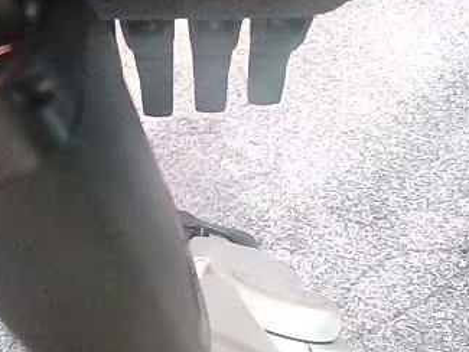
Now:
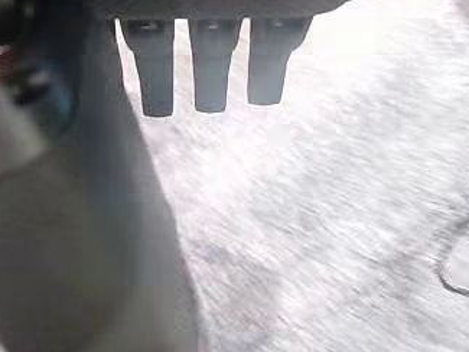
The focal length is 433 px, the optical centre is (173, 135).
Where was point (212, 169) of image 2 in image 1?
[289, 171]
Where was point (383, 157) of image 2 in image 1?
[449, 151]
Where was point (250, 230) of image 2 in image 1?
[327, 222]
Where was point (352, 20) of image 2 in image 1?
[409, 29]
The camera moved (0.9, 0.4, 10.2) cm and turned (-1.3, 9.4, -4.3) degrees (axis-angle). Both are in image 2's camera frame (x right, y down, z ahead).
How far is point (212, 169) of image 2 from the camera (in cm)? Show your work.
Match in image 1: (289, 171)
Lens distortion: small
Without the rotation = (289, 171) rotated by (1.3, -9.4, 4.3) degrees = (213, 166)
Shift in y = 166 - 169 = -3 px, too small to triangulate
Estimated depth ≈ 51.2 cm
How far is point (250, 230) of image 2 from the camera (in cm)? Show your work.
Match in image 1: (327, 222)
Lens distortion: small
Without the rotation = (327, 222) rotated by (1.3, -9.4, 4.3) degrees = (244, 217)
Shift in y = 217 - 230 = -13 px
Pixels from centre = 217 - 135 = 82 px
Depth = (focal length * move down - pixels from centre * move ahead) / shift = (433 * 0.4 - 82 * 10.2) / (-13) = (173.2 - 836.4) / (-13) = -663.2 / (-13) = 51.0 cm
